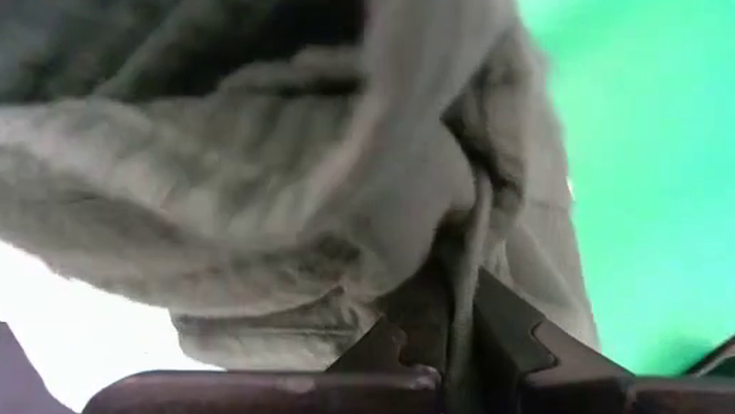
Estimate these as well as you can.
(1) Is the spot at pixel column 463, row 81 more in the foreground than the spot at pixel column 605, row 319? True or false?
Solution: True.
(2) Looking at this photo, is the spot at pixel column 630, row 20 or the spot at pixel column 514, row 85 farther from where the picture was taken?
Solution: The spot at pixel column 630, row 20.
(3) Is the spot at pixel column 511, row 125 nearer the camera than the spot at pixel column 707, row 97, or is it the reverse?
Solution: The spot at pixel column 511, row 125.
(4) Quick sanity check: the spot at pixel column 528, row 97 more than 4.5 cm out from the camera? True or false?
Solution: True.
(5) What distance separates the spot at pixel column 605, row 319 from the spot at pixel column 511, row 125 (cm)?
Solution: 27.6 cm.
